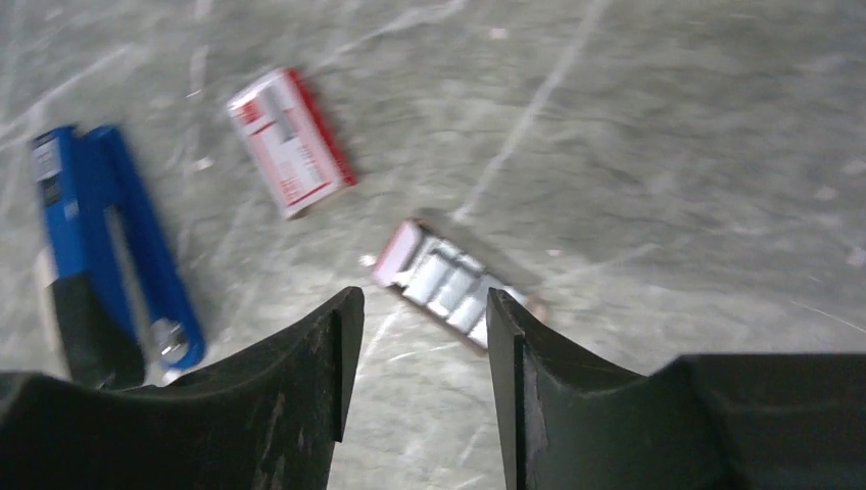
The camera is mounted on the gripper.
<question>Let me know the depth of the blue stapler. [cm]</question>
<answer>Approximately 23 centimeters.</answer>
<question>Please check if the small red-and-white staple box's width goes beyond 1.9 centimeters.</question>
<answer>Yes.</answer>
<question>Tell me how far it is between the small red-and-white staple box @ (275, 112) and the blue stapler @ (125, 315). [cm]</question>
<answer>Approximately 13 centimeters.</answer>
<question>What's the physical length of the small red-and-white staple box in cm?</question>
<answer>Approximately 7 centimeters.</answer>
